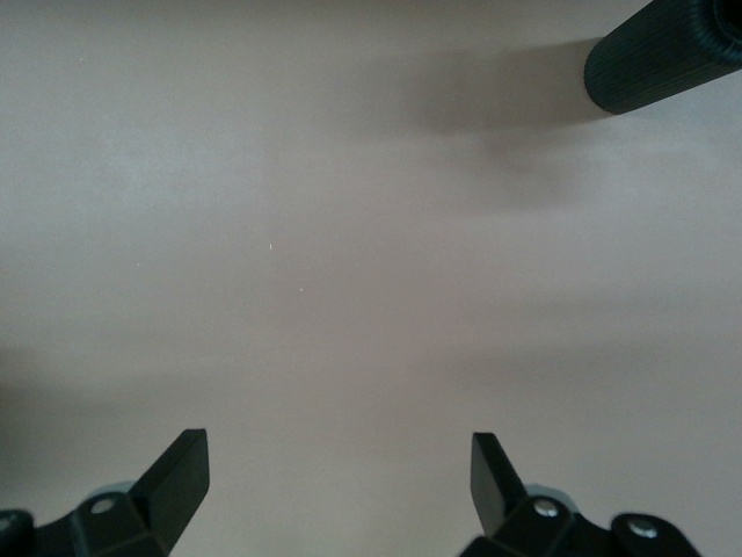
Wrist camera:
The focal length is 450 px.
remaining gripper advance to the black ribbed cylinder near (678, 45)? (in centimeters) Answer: 24.3
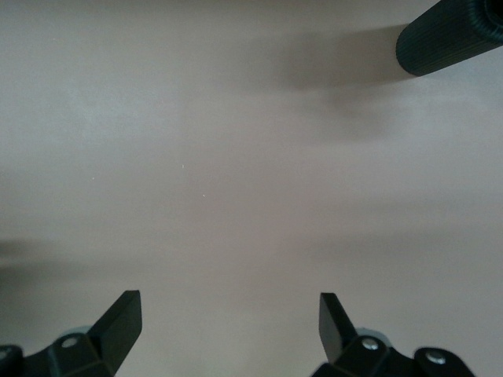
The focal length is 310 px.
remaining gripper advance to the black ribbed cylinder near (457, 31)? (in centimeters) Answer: 24.6
